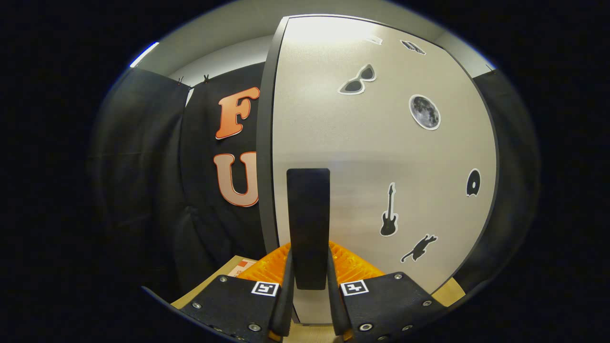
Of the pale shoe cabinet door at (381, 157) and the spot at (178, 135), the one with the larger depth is the spot at (178, 135).
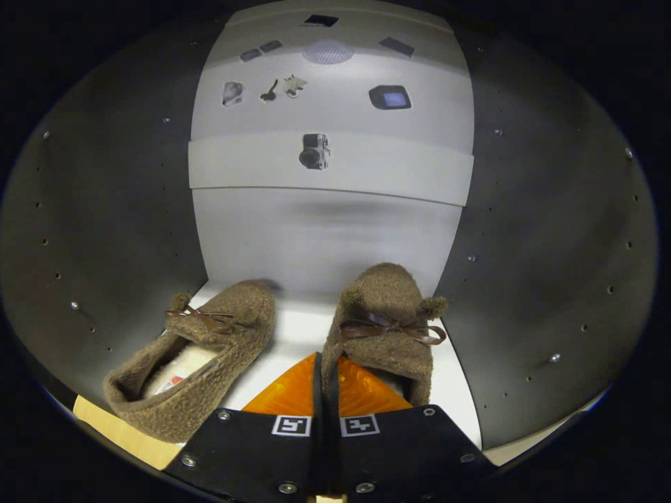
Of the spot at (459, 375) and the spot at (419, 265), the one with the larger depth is the spot at (419, 265).
